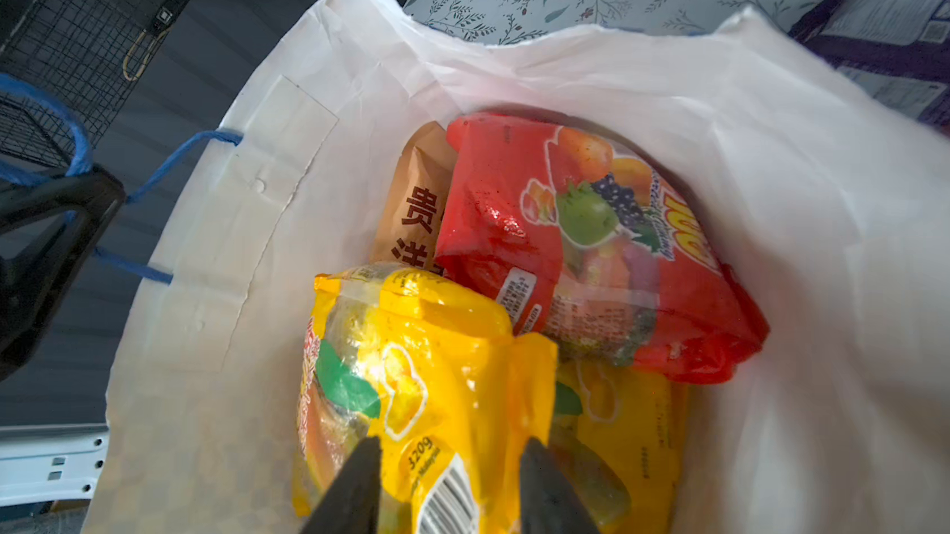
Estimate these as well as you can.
- If a sheet slid horizontally across the camera's lens and covered the yellow packet at 422,375 before the red fruit packet at 569,233, which side did it come in from, right or left?
- left
- Which side of the red fruit packet at 569,233, left or right from the camera's view, can a gripper come in from sideways with no risk of bumping the yellow packet at 422,375?
- right
